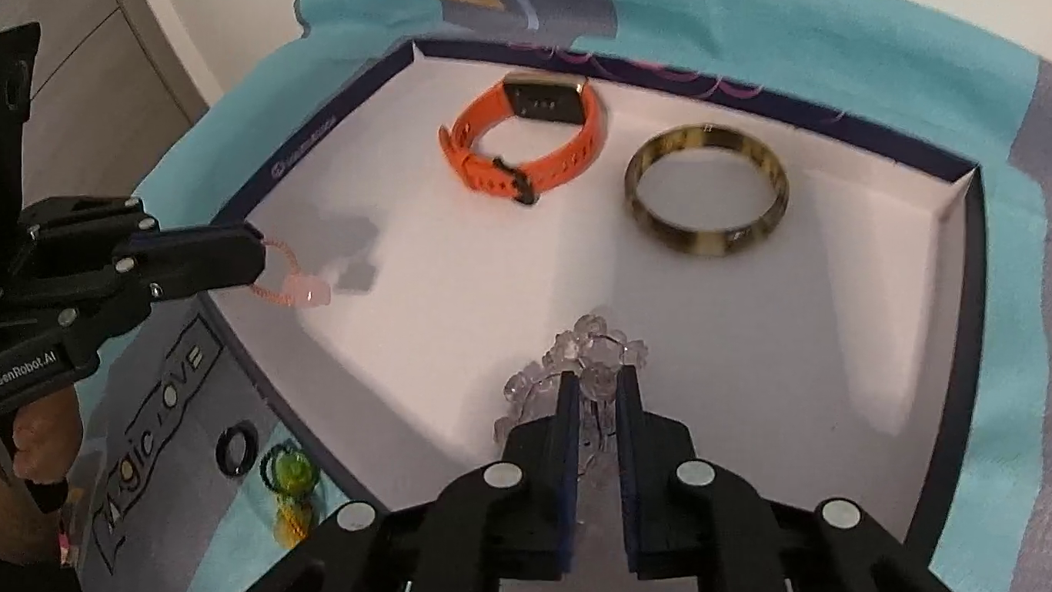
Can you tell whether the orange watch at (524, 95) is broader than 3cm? yes
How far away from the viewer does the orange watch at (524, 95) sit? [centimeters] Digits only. 20.7
